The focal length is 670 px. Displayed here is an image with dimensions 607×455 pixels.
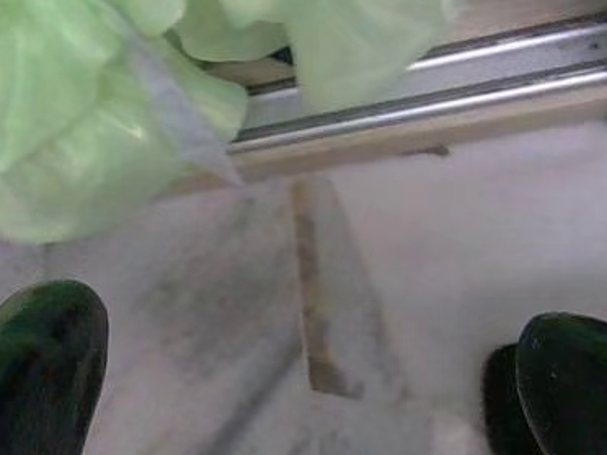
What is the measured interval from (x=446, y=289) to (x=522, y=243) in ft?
0.273

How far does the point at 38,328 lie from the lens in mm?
77

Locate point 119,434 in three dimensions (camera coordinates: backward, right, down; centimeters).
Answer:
(-68.8, -19.7, 22.3)

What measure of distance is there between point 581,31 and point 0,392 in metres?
0.582

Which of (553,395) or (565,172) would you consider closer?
(553,395)

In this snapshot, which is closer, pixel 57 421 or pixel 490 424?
pixel 57 421

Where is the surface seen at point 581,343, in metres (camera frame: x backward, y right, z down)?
(-0.086, 0.036, 0.015)

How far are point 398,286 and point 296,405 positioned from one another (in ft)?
0.521

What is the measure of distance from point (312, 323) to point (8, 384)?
0.611m

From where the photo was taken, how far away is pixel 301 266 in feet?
2.213

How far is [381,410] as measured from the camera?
0.646 m

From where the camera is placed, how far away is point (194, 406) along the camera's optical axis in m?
0.670

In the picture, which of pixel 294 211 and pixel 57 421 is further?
pixel 294 211

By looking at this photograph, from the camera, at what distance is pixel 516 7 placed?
554mm

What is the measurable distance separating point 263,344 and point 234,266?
0.286ft

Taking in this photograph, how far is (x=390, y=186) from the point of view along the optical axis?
66.6 cm

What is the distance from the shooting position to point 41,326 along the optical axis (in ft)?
0.255

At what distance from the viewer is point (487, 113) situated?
1.918 ft

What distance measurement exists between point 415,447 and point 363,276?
0.575 ft

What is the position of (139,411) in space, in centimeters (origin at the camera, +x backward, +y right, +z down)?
(-68.3, -17.4, 19.6)

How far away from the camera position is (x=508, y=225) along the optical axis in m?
0.643
